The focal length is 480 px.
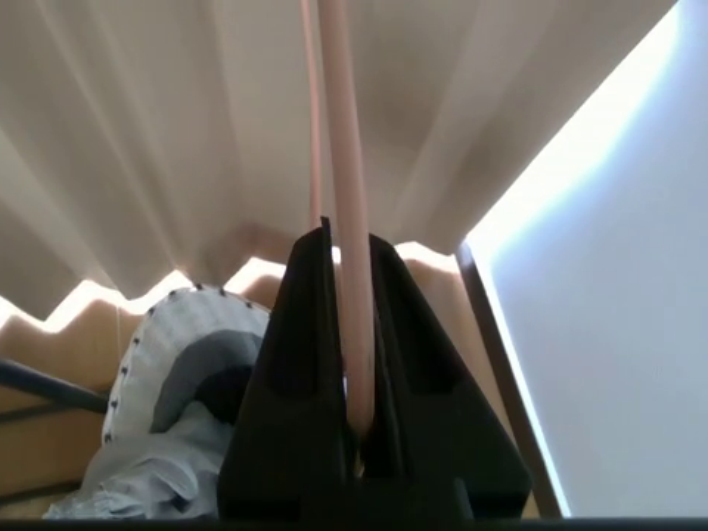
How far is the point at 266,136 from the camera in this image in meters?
0.688

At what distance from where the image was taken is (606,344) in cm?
78.3

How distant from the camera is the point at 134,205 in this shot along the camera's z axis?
28.65 inches

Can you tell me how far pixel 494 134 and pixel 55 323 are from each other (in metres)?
0.929

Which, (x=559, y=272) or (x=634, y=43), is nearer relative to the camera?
(x=634, y=43)

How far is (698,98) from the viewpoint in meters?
0.574

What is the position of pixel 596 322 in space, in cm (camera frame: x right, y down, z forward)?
(37.9, 8.9, 78.8)

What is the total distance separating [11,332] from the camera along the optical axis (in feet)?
3.031

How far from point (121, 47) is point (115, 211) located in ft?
1.055

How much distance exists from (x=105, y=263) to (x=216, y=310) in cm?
34.0

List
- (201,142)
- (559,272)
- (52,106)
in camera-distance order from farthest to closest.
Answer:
(559,272)
(201,142)
(52,106)

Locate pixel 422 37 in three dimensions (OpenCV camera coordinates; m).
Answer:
(0.086, -0.287, 0.614)

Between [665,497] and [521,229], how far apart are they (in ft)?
1.542

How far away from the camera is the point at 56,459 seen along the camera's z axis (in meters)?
0.863

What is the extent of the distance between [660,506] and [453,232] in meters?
0.608

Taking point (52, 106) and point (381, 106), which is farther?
point (381, 106)

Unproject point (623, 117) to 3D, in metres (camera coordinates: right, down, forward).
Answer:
(0.357, -0.198, 0.672)

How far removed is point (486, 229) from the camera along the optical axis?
3.415 ft

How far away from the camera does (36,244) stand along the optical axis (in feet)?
2.356

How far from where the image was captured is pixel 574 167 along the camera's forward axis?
76.8 cm

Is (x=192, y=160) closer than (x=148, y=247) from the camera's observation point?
Yes

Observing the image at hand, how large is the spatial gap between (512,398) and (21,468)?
3.316 feet

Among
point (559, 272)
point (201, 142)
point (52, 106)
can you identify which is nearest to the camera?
point (52, 106)
